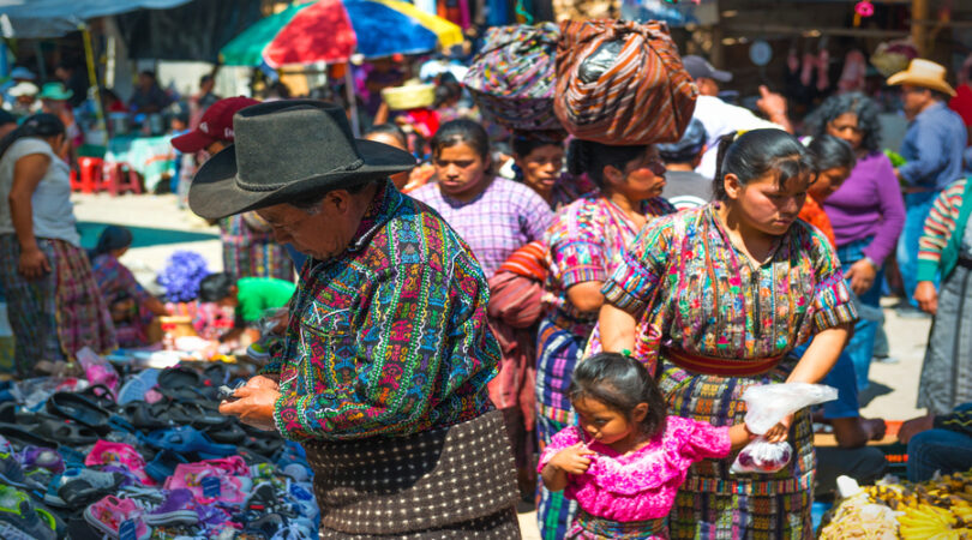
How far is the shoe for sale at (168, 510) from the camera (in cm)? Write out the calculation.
Endpoints: (144, 517), (199, 517)
Real span ≈ 20.7 cm
Span in pixels = 199 − 144 = 55 px
Focal length ≈ 1020 px
Depth = focal length × real span ÷ span in pixels = 1020 × 20.7 ÷ 55 = 383.9 cm
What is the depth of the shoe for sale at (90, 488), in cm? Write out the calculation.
Endpoints: (57, 493), (124, 476)
Real span ≈ 27.3 cm
Span in pixels = √((124 − 57)² + (493 − 476)²) = 69 px
Depth = focal length × real span ÷ span in pixels = 1020 × 27.3 ÷ 69 = 403.6 cm
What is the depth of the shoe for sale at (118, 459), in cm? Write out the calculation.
Endpoints: (84, 460), (153, 482)
Real span ≈ 30.8 cm
Span in pixels = √((153 − 84)² + (482 − 460)²) = 72 px
Depth = focal length × real span ÷ span in pixels = 1020 × 30.8 ÷ 72 = 436.3 cm
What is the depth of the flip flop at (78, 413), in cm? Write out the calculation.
Endpoints: (47, 400), (111, 428)
Real span ≈ 32.7 cm
Span in pixels = √((111 − 47)² + (428 − 400)²) = 70 px
Depth = focal length × real span ÷ span in pixels = 1020 × 32.7 ÷ 70 = 476.5 cm
